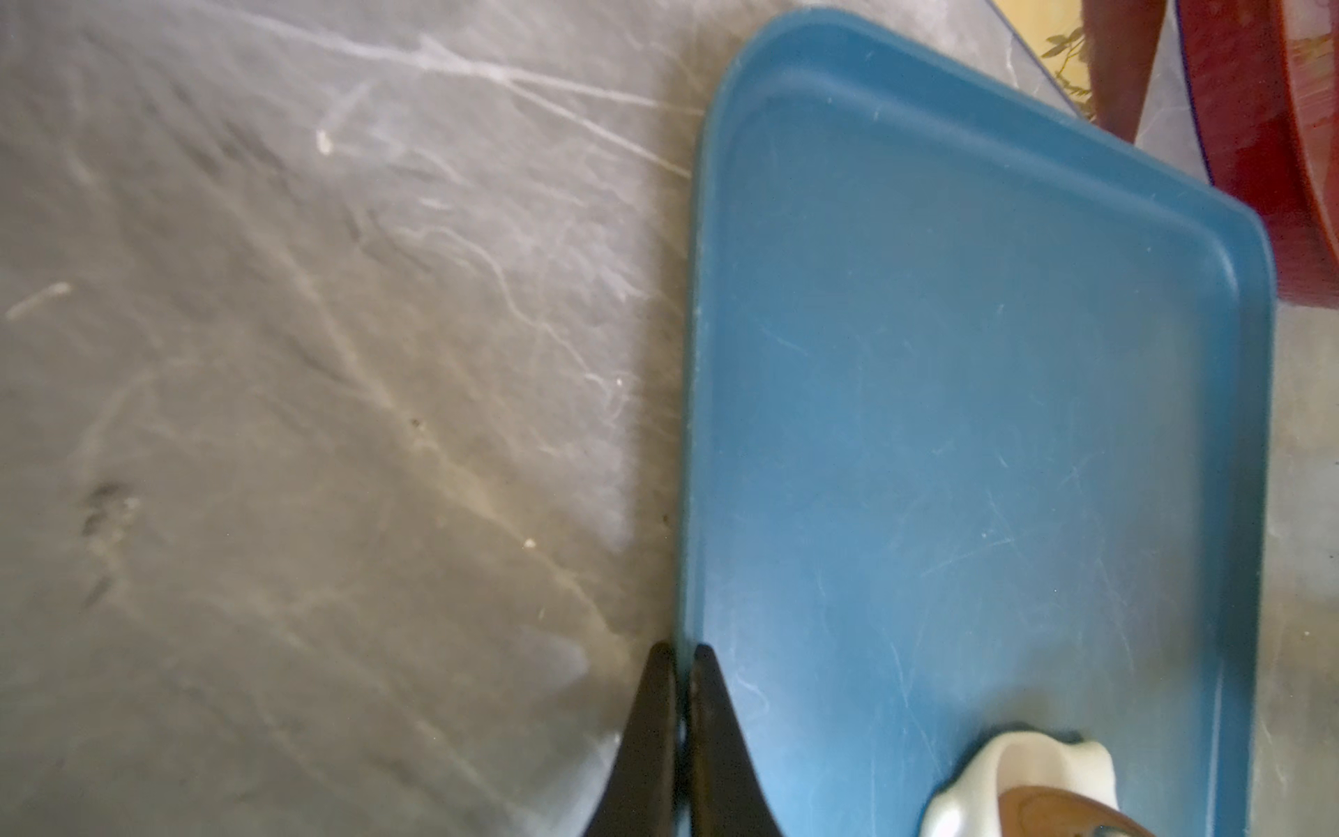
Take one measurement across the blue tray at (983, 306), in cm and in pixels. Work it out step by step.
True size: about 17.7 cm
Opposite edges: (960, 766), (991, 80)
Size in pixels = sqrt((991 - 960)^2 + (766 - 80)^2) = 687 px
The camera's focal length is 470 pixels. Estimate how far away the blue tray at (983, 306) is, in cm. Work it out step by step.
Distance from the camera = focal length * true size / size in pixels = 470 * 17.7 / 687 = 12.1 cm
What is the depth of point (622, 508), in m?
0.093
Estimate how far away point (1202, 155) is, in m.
0.198
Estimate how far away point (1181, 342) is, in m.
0.176
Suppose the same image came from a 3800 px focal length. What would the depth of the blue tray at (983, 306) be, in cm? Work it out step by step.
Distance from the camera = focal length * true size / size in pixels = 3800 * 17.7 / 687 = 97.9 cm
